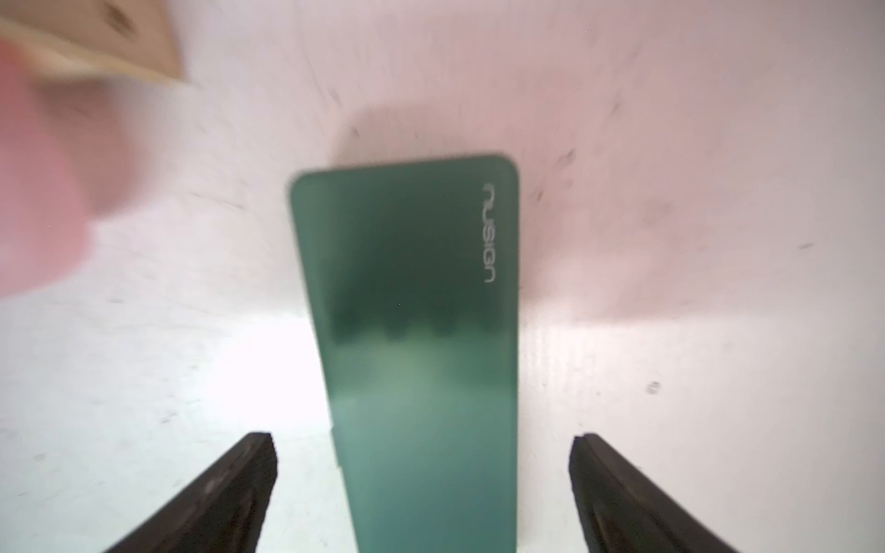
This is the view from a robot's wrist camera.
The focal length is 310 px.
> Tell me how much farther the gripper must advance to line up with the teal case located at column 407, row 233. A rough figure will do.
1 inch
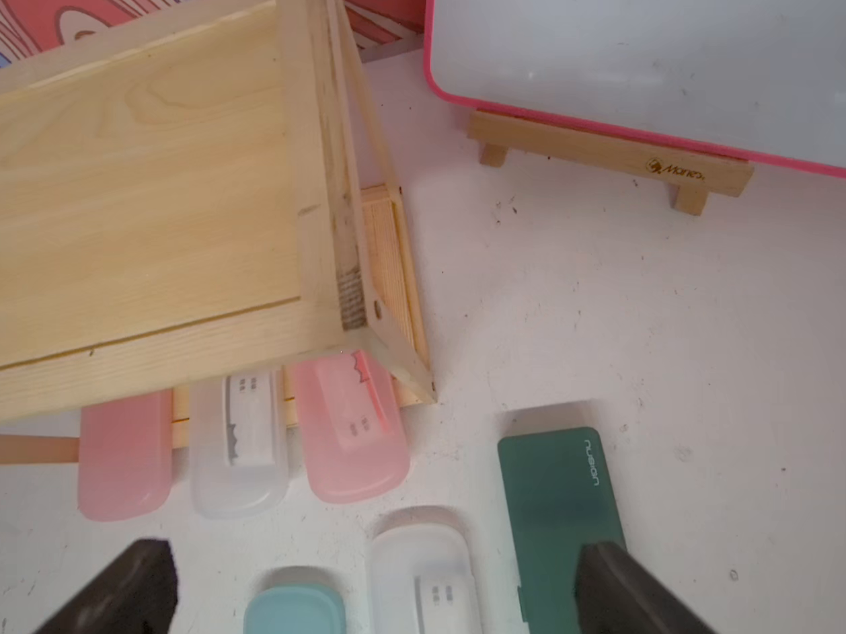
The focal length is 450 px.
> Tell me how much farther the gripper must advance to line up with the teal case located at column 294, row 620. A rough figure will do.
5 inches
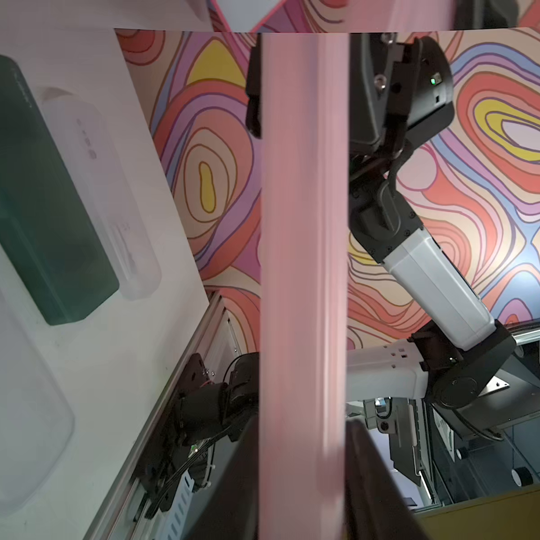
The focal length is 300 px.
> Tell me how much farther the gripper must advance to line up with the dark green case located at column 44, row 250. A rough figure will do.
8 inches
